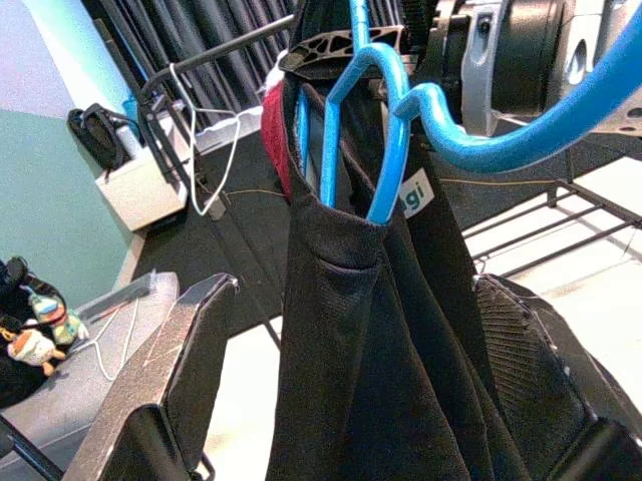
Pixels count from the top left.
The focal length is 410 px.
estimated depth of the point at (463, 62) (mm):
166
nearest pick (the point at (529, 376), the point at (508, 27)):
point at (529, 376)
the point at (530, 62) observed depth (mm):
155
